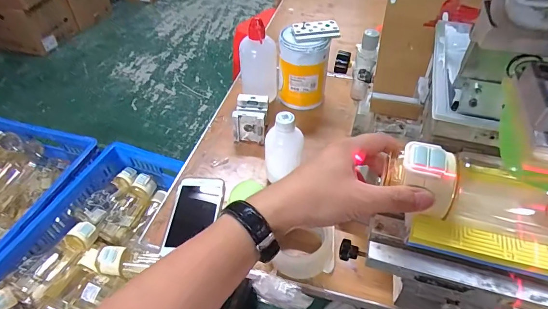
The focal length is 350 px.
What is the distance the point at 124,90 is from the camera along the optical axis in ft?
6.74

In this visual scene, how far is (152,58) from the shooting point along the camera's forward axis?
2263mm

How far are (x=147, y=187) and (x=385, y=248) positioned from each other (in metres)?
0.90

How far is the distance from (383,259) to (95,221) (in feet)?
3.11

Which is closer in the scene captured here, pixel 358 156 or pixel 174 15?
pixel 358 156

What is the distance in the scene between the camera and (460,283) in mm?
324

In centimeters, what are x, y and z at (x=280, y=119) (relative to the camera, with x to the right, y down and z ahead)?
(1.1, -5.3, 52.9)

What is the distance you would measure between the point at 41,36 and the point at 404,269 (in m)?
2.80

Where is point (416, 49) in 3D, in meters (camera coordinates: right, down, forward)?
(0.214, -0.159, 0.521)

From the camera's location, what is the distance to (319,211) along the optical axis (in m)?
0.31

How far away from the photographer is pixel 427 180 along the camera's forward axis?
0.32m

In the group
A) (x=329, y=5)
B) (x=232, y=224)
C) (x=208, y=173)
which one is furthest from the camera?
(x=329, y=5)

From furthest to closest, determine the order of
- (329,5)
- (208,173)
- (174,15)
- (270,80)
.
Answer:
1. (174,15)
2. (329,5)
3. (270,80)
4. (208,173)

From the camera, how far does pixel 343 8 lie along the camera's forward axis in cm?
114.6

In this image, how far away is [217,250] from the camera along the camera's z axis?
28.1 centimetres

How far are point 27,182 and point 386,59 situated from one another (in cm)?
103.5

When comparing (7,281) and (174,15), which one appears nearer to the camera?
(7,281)

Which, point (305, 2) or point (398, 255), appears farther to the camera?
point (305, 2)

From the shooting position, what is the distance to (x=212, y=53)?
7.605ft

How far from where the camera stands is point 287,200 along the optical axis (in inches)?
12.07

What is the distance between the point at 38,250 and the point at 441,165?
3.322 feet

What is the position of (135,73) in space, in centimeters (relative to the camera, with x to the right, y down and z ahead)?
(-85.3, -50.0, 213.0)

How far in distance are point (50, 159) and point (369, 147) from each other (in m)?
1.16
